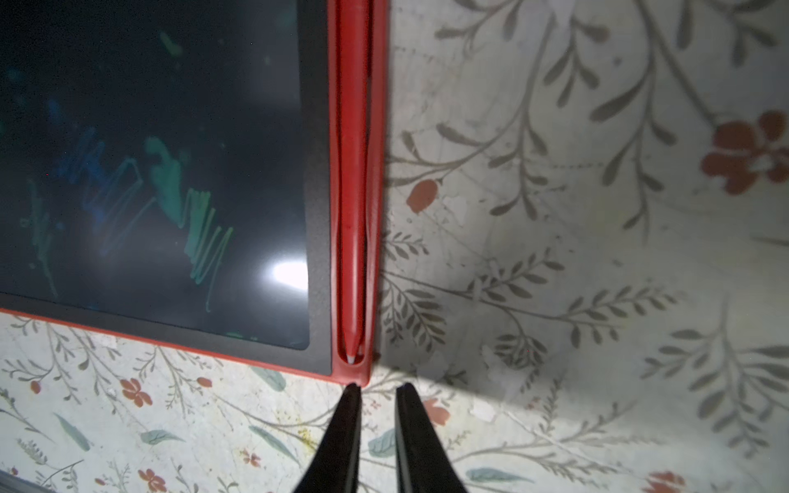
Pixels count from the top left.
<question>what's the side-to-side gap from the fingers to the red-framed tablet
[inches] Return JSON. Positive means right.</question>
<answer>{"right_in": -3.9}</answer>
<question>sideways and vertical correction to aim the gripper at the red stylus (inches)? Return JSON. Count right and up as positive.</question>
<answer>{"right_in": -0.4, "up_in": 3.5}</answer>
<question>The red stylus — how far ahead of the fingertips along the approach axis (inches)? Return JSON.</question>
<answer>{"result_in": 1.0}</answer>
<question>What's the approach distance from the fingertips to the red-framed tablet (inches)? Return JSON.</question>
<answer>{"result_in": 1.3}</answer>
